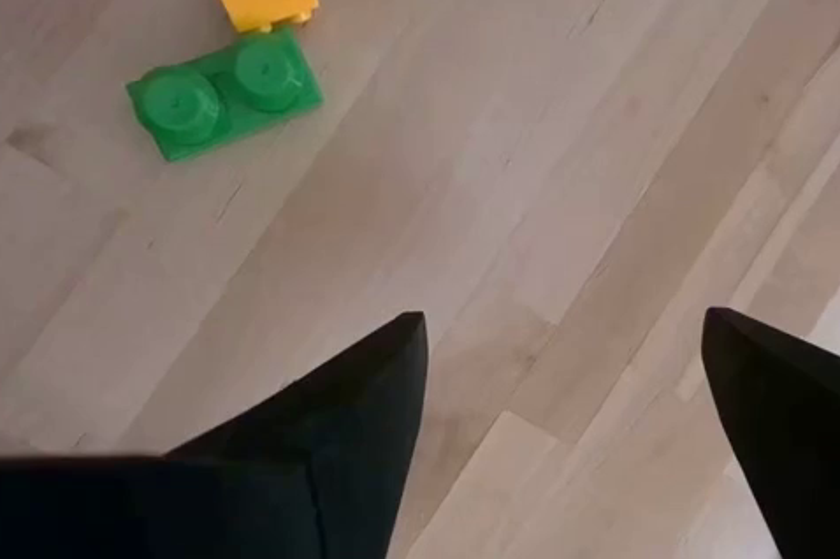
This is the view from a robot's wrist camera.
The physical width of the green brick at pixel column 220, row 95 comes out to 0.030 meters.
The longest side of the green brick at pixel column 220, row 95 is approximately 0.060 meters.
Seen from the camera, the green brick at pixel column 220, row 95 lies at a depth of 0.205 meters.
